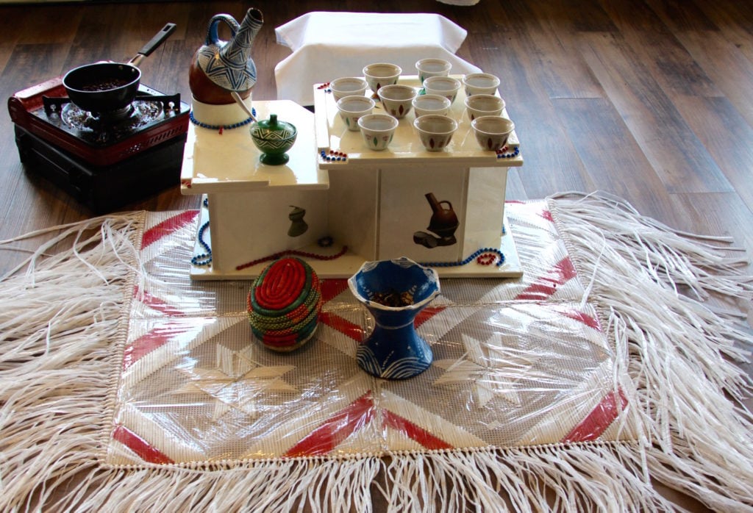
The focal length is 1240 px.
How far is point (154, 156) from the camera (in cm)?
226.0
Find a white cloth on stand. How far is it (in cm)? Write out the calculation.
Location: (361, 47)
Endpoints: (275, 67), (466, 32)
Apparent span = √((466 - 275)² + (67 - 32)²) = 194 px
Physical span ≈ 40.1 cm
Depth = focal length × physical span / apparent span = 1240 × 40.1 / 194 = 256.3 cm
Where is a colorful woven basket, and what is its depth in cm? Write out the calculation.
Location: (284, 303)
Endpoints: (277, 350), (293, 257)
Apparent span = √((293 - 277)² + (350 - 257)²) = 94 px
Physical span ≈ 14.4 cm
Depth = focal length × physical span / apparent span = 1240 × 14.4 / 94 = 190.0 cm
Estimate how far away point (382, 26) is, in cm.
262.4
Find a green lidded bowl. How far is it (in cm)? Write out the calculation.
Location: (273, 139)
Endpoints: (270, 115), (279, 164)
Apparent span = √((279 - 270)² + (164 - 115)²) = 50 px
Physical span ≈ 8.2 cm
Depth = focal length × physical span / apparent span = 1240 × 8.2 / 50 = 203.4 cm
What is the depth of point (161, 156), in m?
2.27
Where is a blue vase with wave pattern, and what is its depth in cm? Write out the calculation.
Location: (395, 317)
Endpoints: (395, 259), (395, 378)
Apparent span = 378 - 259 = 119 px
Physical span ≈ 18.0 cm
Depth = focal length × physical span / apparent span = 1240 × 18.0 / 119 = 187.6 cm
